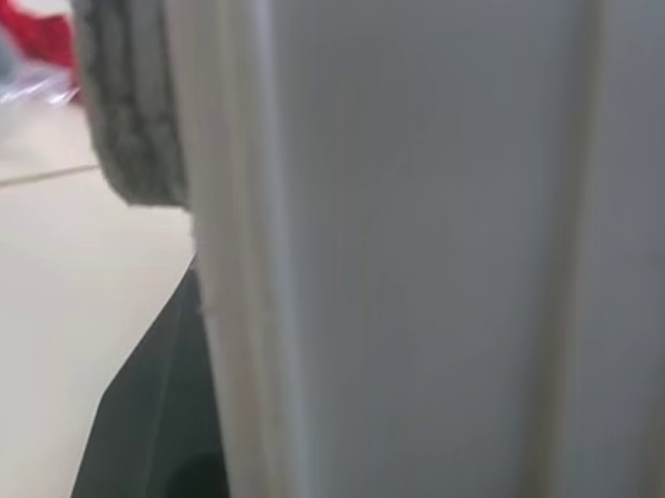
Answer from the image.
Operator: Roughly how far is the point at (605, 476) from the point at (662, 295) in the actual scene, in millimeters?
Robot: Roughly 16 millimeters
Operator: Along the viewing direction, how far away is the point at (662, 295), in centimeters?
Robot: Roughly 5.3 centimeters
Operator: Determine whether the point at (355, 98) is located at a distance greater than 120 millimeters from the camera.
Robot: No
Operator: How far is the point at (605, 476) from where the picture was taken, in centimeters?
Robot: Roughly 5.8 centimeters
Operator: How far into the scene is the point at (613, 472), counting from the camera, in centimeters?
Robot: Roughly 5.8 centimeters
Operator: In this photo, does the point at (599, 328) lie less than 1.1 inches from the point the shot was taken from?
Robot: No
